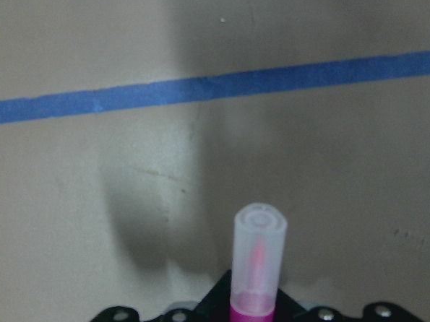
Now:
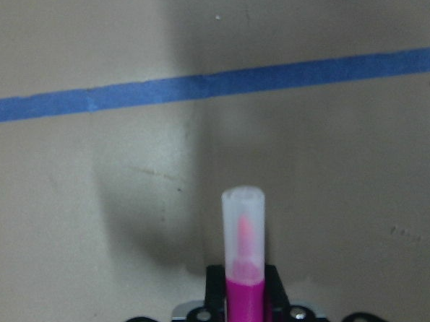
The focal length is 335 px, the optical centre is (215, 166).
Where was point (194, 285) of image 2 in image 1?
[197, 286]
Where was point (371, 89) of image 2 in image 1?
[375, 92]
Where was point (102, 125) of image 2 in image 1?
[108, 126]
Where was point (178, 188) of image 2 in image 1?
[183, 189]
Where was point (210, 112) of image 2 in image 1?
[215, 114]
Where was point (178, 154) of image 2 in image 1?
[182, 155]
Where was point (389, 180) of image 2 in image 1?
[393, 183]
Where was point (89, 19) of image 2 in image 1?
[96, 21]
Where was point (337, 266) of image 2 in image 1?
[341, 268]
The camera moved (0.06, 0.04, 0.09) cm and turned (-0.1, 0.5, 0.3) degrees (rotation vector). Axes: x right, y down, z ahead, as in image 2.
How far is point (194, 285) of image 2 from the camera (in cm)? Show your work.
In image 1: (197, 286)
Lens distortion: small
With the camera's turn undone = (197, 286) rotated by (0.1, -0.5, -0.3) degrees = (195, 286)
Shift in x = 195 - 194 = 1 px, too small to triangulate
Depth by eye: about 15.9 cm
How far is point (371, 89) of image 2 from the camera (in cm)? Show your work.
In image 1: (375, 92)
Lens distortion: small
With the camera's turn undone = (375, 92) rotated by (0.1, -0.5, -0.3) degrees = (371, 91)
Shift in y = 91 - 89 = 2 px, too small to triangulate
Depth by eye: about 14.4 cm
